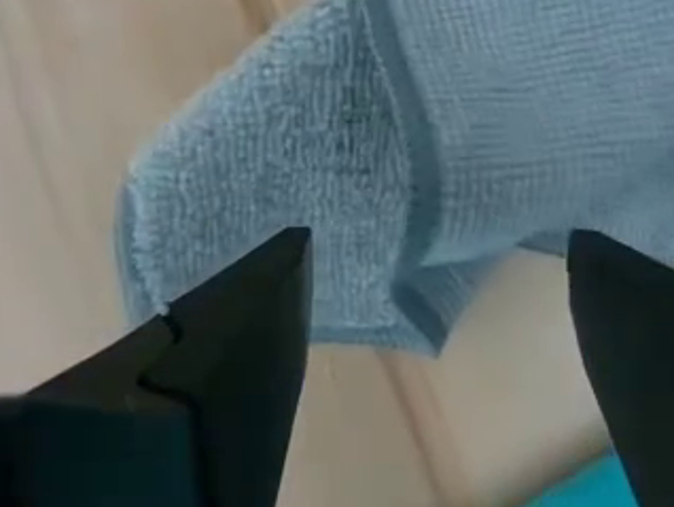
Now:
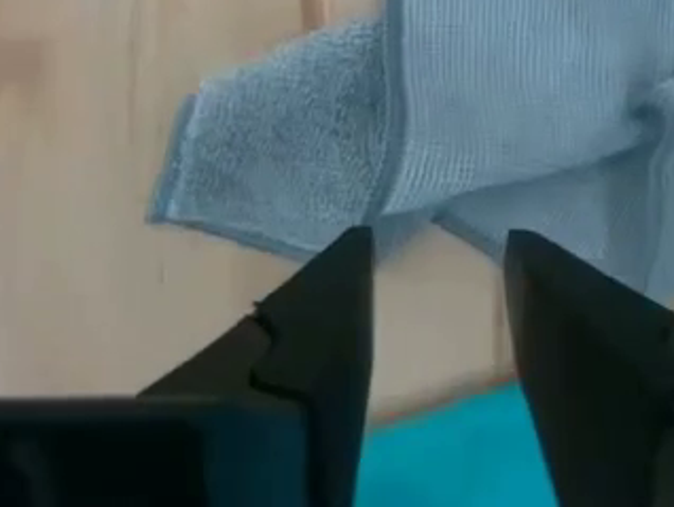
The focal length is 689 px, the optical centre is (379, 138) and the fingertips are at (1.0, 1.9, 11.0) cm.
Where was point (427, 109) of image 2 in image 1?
[456, 98]
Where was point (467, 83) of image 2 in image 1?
[507, 44]
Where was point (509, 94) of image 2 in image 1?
[575, 43]
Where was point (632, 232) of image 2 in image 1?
out of view
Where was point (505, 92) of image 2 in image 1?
[568, 42]
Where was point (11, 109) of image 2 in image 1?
out of view
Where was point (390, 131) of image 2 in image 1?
[410, 143]
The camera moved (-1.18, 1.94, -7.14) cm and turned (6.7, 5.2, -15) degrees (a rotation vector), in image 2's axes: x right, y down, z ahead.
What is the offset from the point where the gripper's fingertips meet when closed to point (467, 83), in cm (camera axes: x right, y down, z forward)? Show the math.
In image 1: (507, 44)
Lens distortion: small
With the camera's turn undone = (507, 44) rotated by (-6.7, -5.2, 15) degrees = (452, 152)
Parallax in y = 152 − 83 = 69 px
Pixels from centre = 152 − 138 = 14 px
Depth = (focal length × move down − pixels from centre × move ahead) / parallax = (689 × 1.94 − 14 × (-7.14)) / 69 = (1336.66 − (-99.96)) / 69 = 1436.62 / 69 = 20.8 cm
Right of the camera = (x − centre x) × depth / focal length = (467 − 379) × 20.8 / 689 = 2.7 cm
Down from the camera = (y − centre y) × depth / focal length = (83 − 138) × 20.8 / 689 = -1.7 cm
From the fingertips = (right, down, depth) − fingertips = (2.7, -1.7, 20.8) − (1.0, 1.9, 11.0) = (1.7, -3.6, 9.8) cm
Between the fingers? no
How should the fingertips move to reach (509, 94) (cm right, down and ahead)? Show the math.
In image 1: (575, 43)
Lens distortion: small
With the camera's turn undone = (575, 43) rotated by (-6.7, -5.2, 15) degrees = (516, 169)
Parallax in y = 169 − 94 = 75 px
Pixels from centre = 169 − 138 = 31 px
Depth = (focal length × move down − pixels from centre × move ahead) / parallax = (689 × 1.94 − 31 × (-7.14)) / 75 = (1336.66 − (-221.34)) / 75 = 1558 / 75 = 20.8 cm
Right of the camera = (x − centre x) × depth / focal length = (509 − 379) × 20.8 / 689 = 3.9 cm
Down from the camera = (y − centre y) × depth / focal length = (94 − 138) × 20.8 / 689 = -1.3 cm
From the fingertips = (right, down, depth) − fingertips = (3.9, -1.3, 20.8) − (1.0, 1.9, 11.0) = (2.9, -3.2, 9.8) cm
Between the fingers? no
